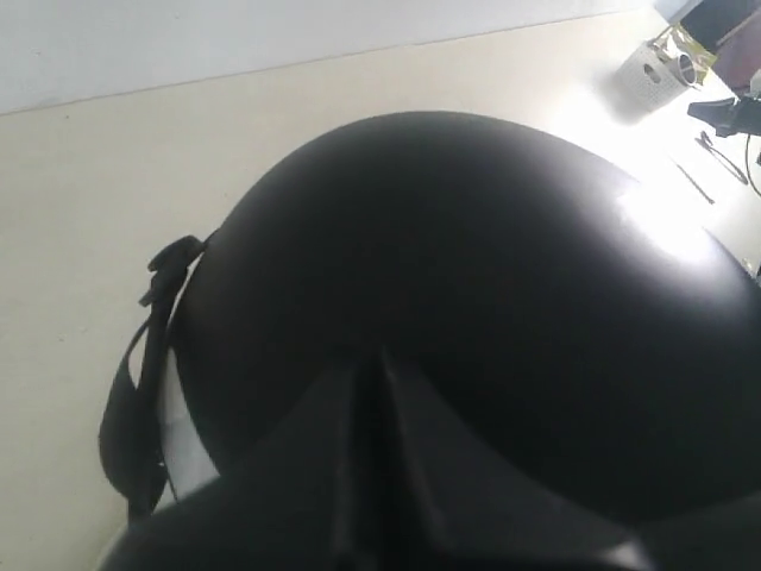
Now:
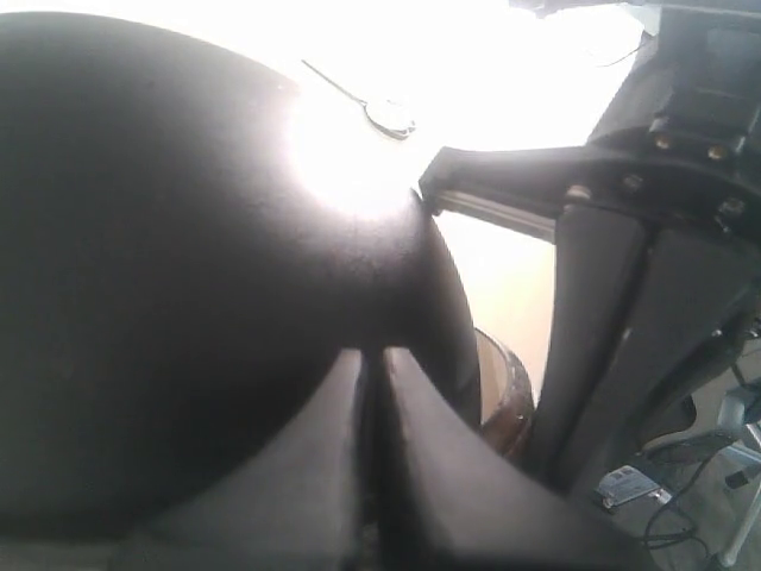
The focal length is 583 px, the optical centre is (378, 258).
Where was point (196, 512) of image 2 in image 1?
on the gripper
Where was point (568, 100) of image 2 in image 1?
[709, 227]
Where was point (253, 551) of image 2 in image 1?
on the gripper
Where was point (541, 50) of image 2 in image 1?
[690, 170]
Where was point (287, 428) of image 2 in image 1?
on the gripper
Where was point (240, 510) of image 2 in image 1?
on the gripper
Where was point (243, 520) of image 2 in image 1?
on the gripper
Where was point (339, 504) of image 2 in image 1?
on the gripper
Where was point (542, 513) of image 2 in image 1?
on the gripper
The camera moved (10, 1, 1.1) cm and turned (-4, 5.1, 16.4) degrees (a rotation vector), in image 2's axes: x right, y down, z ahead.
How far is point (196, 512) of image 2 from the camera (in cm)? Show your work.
Same point in image 1: it moves with the camera, so can't triangulate
Depth ≈ 5.9 cm
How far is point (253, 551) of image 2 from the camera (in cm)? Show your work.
Same point in image 1: it moves with the camera, so can't triangulate
Depth ≈ 5.0 cm
